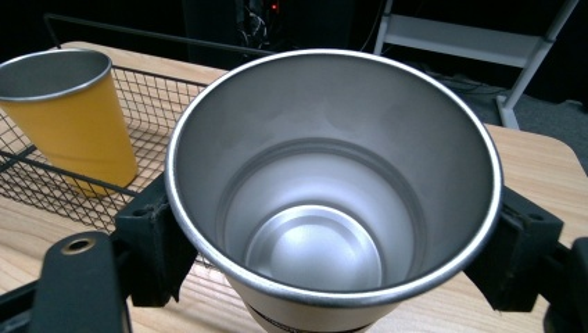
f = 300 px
Pixel x=430, y=294 is how far from the camera? A rough figure will do. -> about 0.23m
Say which is more distant from the camera: pixel x=86, y=224 or the yellow metal cup at x=65, y=114. -> pixel x=86, y=224
If you measured from the camera, would the white metal cup at x=333, y=188 or pixel x=431, y=207 be closer? -> pixel x=431, y=207
Is the camera closer to pixel x=83, y=75 than to pixel x=477, y=70? Answer yes or no. -> yes
Compute the norm of the vector from the white metal cup at x=333, y=188 to the yellow metal cup at x=65, y=114. A rough figure will do. -> about 0.21m
closest to cam between pixel x=38, y=218 and pixel x=497, y=68? -> pixel x=38, y=218
